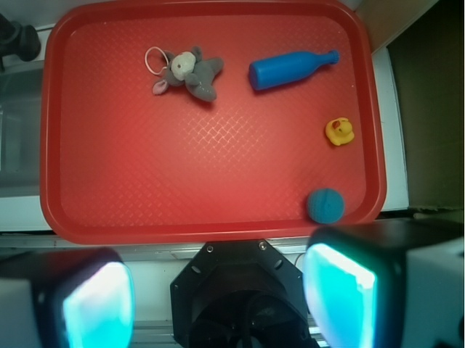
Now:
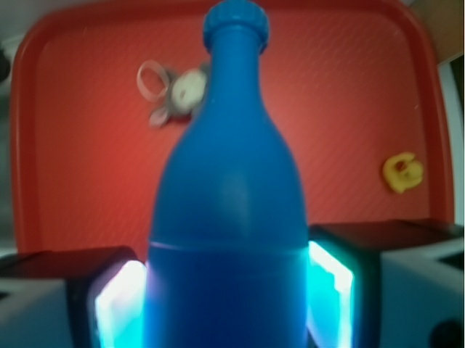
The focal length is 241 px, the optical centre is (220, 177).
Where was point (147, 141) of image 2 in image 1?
[150, 104]
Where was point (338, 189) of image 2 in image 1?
[292, 144]
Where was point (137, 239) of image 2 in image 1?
[139, 179]
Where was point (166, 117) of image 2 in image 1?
[165, 86]
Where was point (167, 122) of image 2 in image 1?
[166, 91]
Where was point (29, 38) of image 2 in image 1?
[60, 25]
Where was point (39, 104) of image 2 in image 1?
[66, 76]
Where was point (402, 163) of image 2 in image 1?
[337, 121]
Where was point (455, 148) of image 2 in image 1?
[386, 117]
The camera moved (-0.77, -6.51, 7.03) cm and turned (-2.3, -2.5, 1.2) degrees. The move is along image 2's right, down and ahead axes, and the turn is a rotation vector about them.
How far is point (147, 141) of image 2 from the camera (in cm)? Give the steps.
Match in image 1: (150, 104)
Lens distortion: small
Without the rotation = (150, 104) rotated by (2.3, 2.5, -1.2) degrees = (159, 96)
Parallax in y = 96 - 141 = -45 px
Pixels from centre = 96 - 177 = -81 px
Depth = (focal length · move down - pixels from centre · move ahead) / parallax = (241 · (-6.51) - (-81) · 7.03) / (-45) = (-1568.91 - (-569.43)) / (-45) = -999.48 / (-45) = 22.2 cm
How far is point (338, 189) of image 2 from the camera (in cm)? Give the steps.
Match in image 1: (292, 144)
Lens distortion: small
Without the rotation = (292, 144) rotated by (2.3, 2.5, -1.2) degrees = (303, 132)
Parallax in y = 132 - 189 = -57 px
Pixels from centre = 132 - 177 = -45 px
Depth = (focal length · move down - pixels from centre · move ahead) / parallax = (241 · (-6.51) - (-45) · 7.03) / (-57) = (-1568.91 - (-316.35)) / (-57) = -1252.56 / (-57) = 22.0 cm
